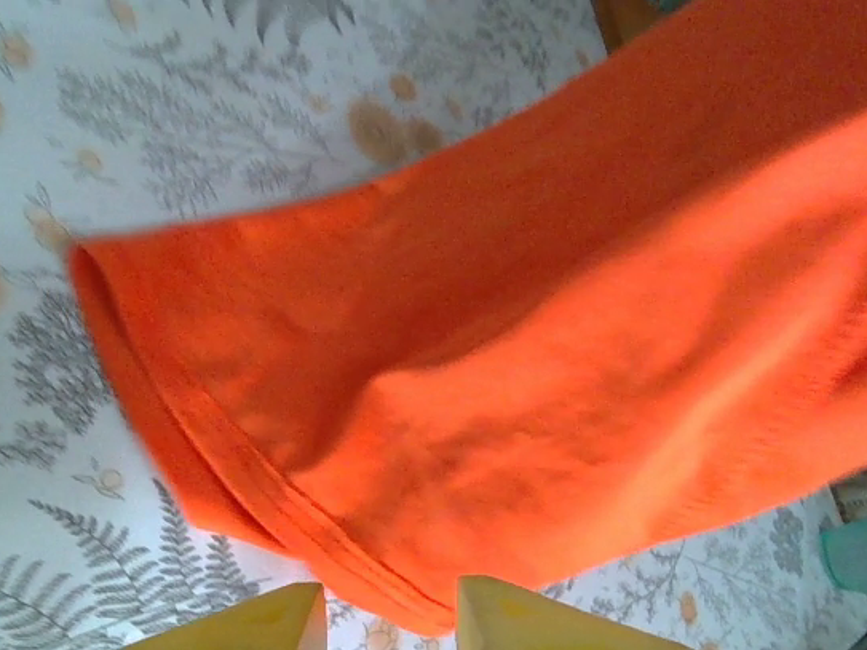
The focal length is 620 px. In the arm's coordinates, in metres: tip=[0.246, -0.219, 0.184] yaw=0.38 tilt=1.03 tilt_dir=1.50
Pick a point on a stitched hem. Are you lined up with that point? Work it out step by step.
Stitched hem: pixel (265, 510)
Where the gripper would land, going straight down: (114, 644)
Offset right in the image ≈ 0.047 m
Offset up in the image ≈ 0.051 m
Image right, in the arm's axes = (cos(yaw), sin(yaw)) = (cos(0.38), sin(0.38)) = (0.929, 0.371)
Image up, in the arm's axes = (-sin(yaw), cos(yaw)) = (-0.371, 0.929)
Move = offset right * image right + offset up * image up = 0.047 * (0.929, 0.371) + 0.051 * (-0.371, 0.929) = (0.025, 0.065) m
New position = tip + move = (0.246, -0.219) + (0.025, 0.065) = (0.271, -0.154) m
Length of the move = sqrt(0.025^2 + 0.065^2) = 0.070 m
Lined up (within 0.02 m)? 0.070 >= 0.02, so no
